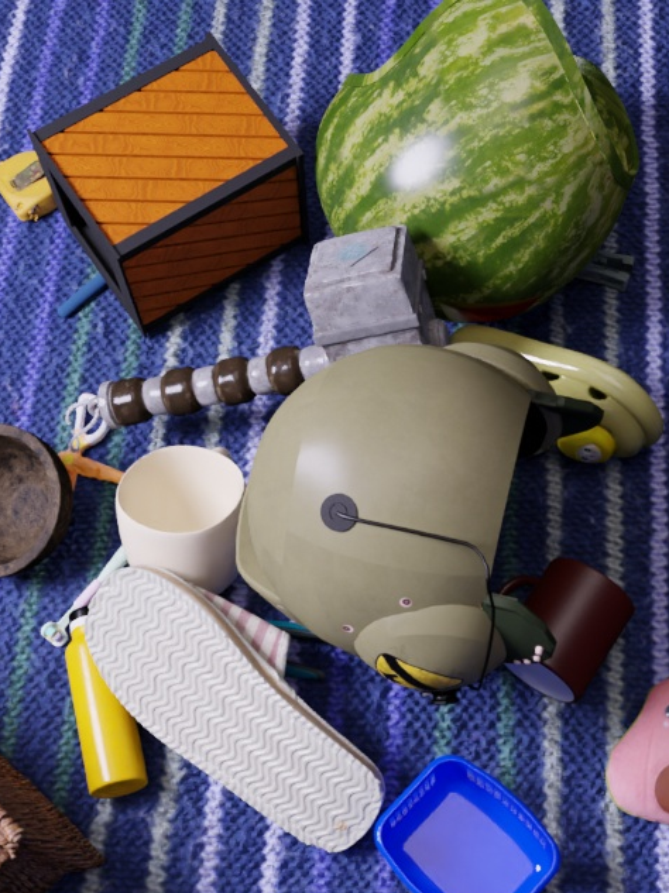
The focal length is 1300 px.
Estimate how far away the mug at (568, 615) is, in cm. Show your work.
Edge pixels: (590, 566), (520, 680)
Real size ≈ 10.1 cm
Size in pixels = sqrt((590 - 520)^2 + (680 - 566)^2) = 134 px
Distance from the camera = focal length * real size / size in pixels = 1300 * 10.1 / 134 = 98.0 cm
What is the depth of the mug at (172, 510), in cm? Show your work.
Edge pixels: (191, 445), (191, 584)
Real size ≈ 10.8 cm
Size in pixels = 584 - 445 = 139 px
Distance from the camera = focal length * real size / size in pixels = 1300 * 10.8 / 139 = 101.0 cm
